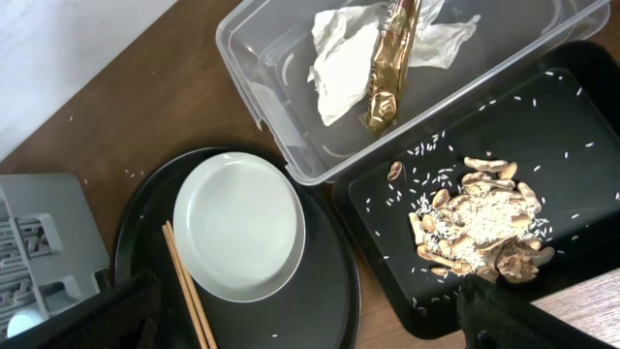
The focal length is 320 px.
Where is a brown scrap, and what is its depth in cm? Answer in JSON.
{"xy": [393, 58], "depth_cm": 32.5}
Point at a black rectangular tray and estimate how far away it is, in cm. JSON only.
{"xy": [573, 126], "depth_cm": 30.2}
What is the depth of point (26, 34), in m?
0.383
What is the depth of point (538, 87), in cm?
31.2
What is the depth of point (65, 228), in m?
0.449
